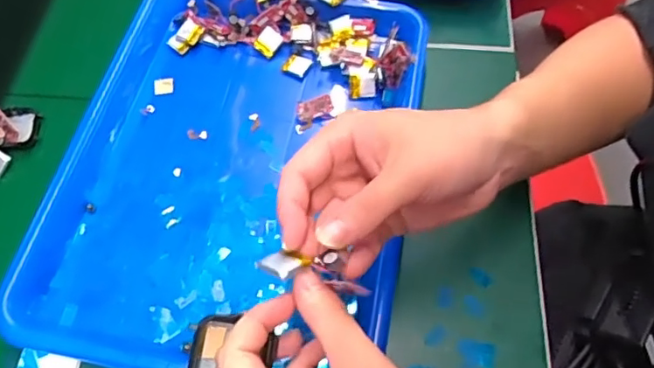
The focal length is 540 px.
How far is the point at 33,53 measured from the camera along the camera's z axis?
586mm

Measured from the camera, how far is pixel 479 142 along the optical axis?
288 mm

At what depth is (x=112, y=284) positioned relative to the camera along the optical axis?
1.219 feet

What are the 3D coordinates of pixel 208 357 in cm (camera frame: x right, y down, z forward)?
(-5.8, 8.5, 26.5)

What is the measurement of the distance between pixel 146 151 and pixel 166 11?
0.147 meters

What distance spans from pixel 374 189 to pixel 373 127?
40 millimetres

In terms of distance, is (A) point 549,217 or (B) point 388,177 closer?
(B) point 388,177

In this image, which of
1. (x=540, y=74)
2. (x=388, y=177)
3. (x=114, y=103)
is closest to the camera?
(x=388, y=177)

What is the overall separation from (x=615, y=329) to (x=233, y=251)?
0.274 metres

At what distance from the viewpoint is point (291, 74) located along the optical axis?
45.8 cm

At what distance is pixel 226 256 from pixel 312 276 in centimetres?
12.6

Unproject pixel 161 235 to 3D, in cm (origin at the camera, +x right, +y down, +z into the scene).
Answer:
(-12.0, 3.7, 38.8)

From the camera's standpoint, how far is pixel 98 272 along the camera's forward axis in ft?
1.231

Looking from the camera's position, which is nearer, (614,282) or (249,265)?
(249,265)

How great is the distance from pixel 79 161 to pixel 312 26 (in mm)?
223

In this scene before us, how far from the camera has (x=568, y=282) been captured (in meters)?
0.479

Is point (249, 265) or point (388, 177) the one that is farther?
point (249, 265)

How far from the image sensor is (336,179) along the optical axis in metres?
0.309

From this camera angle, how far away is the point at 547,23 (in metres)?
1.366

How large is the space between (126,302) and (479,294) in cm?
24.0

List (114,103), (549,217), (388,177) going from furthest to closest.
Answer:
(549,217) > (114,103) > (388,177)

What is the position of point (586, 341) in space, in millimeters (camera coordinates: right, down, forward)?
(191, 116, 412)

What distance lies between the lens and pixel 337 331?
0.257 meters
